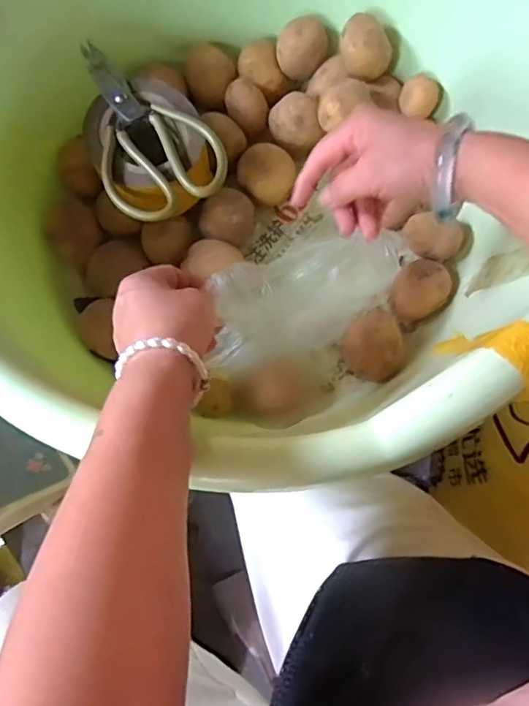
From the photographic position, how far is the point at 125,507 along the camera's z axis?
24.3 cm

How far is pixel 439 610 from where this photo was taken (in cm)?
32.8

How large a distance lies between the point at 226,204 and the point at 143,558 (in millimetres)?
411

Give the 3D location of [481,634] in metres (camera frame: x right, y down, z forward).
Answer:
(0.126, 0.164, 0.311)

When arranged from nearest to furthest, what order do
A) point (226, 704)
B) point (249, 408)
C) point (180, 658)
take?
point (180, 658)
point (226, 704)
point (249, 408)

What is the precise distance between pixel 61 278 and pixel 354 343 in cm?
31.3

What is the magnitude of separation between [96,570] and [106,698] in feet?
0.152

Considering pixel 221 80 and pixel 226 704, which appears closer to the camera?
pixel 226 704

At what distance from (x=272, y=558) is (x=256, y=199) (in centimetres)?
37.1

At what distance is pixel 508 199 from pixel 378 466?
0.183 metres

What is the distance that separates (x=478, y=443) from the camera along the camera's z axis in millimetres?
560

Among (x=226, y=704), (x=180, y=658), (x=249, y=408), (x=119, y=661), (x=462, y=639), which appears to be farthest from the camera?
(x=249, y=408)

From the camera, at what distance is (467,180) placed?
34.2 centimetres

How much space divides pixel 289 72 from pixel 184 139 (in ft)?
0.641

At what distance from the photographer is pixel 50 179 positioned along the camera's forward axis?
1.923 feet

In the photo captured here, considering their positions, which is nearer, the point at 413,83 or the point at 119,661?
the point at 119,661

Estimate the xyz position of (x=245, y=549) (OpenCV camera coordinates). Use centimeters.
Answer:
(-1.7, 17.7, 47.8)

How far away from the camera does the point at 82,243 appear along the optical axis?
559mm

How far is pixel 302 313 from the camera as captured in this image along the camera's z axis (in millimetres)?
508

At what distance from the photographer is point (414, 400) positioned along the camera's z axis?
32.9cm

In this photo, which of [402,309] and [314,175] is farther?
[402,309]

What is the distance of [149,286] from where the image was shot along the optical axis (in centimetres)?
34.6

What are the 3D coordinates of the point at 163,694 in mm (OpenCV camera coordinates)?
(-41, 139, 217)
